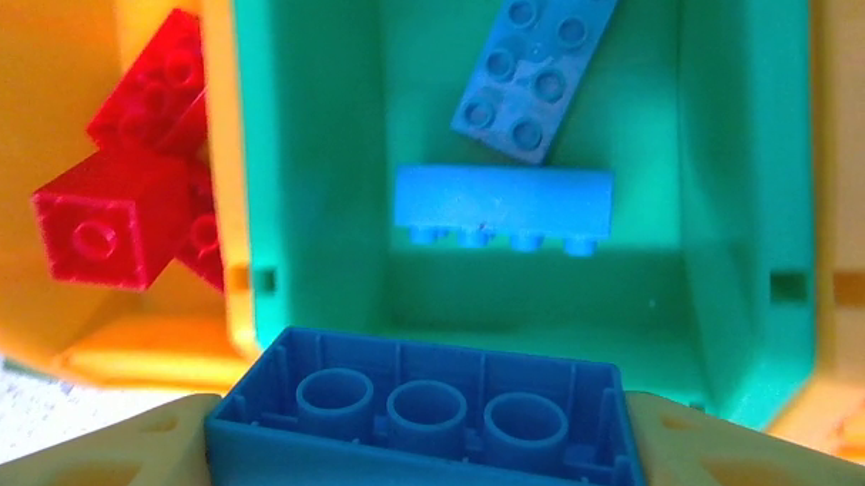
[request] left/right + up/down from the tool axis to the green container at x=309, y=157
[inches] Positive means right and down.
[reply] -1.1, -0.8
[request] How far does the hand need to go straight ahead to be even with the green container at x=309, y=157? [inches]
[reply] 2.8
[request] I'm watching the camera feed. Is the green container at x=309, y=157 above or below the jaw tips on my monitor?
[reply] Above
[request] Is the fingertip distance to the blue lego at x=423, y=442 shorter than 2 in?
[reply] Yes
